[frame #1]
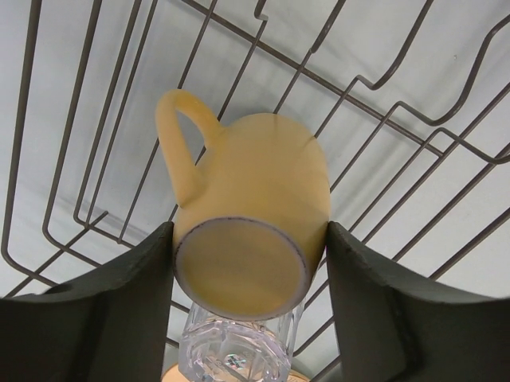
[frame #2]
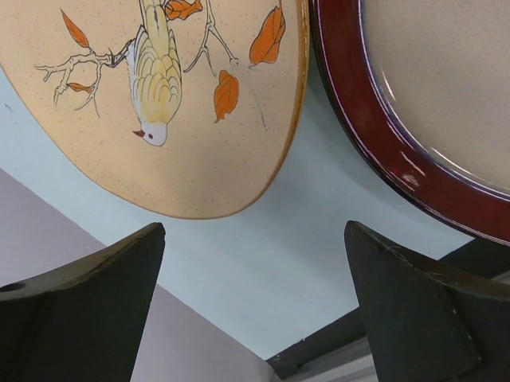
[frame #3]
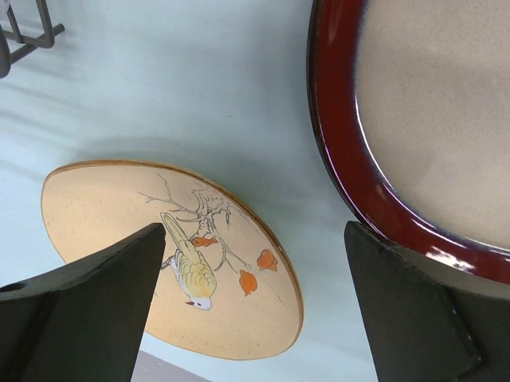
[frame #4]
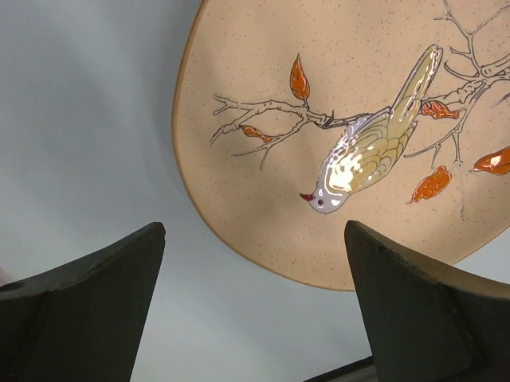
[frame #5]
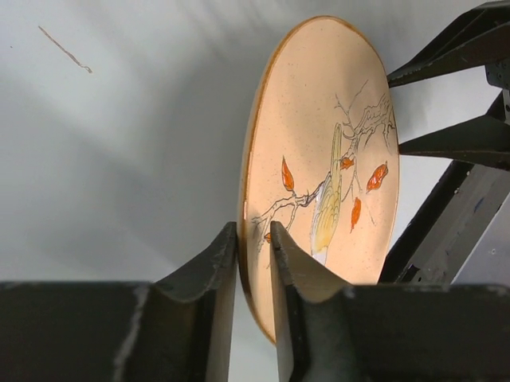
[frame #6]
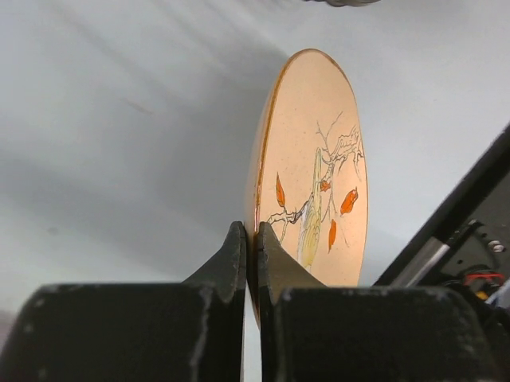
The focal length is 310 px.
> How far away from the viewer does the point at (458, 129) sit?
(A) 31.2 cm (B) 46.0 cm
(A)
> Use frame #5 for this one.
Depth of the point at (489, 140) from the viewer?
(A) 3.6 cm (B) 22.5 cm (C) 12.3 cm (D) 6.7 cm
(B)
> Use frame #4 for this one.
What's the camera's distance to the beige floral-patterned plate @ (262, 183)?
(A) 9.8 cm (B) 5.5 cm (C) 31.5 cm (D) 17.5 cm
(D)
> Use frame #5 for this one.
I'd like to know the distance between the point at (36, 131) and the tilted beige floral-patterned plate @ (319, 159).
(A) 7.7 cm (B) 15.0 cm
(B)
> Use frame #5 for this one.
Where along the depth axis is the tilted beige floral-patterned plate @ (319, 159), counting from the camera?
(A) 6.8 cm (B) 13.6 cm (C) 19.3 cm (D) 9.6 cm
(C)
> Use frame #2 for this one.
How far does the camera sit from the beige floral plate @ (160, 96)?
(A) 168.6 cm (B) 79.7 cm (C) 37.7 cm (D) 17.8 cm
(D)
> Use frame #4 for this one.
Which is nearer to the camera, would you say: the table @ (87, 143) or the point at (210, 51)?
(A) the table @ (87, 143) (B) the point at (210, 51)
(B)
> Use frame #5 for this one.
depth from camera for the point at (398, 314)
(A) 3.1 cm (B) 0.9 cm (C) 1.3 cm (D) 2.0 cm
(A)
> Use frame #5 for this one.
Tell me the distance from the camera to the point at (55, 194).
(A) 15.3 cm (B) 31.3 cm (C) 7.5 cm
(A)
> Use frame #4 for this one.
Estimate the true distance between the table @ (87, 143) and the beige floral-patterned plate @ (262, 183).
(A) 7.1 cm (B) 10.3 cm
(B)
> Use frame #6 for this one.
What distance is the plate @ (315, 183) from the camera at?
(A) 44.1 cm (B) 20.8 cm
(B)
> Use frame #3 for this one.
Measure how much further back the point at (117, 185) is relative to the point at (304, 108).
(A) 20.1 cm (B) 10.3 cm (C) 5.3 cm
(C)
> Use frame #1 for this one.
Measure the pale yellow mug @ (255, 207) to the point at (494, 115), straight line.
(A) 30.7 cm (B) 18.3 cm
(B)
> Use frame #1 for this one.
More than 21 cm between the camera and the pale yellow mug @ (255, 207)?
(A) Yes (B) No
(B)
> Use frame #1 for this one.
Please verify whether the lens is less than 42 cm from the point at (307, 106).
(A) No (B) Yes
(B)
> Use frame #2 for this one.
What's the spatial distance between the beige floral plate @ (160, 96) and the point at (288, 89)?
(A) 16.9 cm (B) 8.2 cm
(B)
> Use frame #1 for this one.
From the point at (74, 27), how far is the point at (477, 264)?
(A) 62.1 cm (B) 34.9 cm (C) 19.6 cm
(B)
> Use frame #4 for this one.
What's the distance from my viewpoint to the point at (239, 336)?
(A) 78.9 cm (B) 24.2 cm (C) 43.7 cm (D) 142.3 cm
(B)
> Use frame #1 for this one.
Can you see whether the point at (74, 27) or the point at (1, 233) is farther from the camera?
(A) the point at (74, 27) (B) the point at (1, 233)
(B)
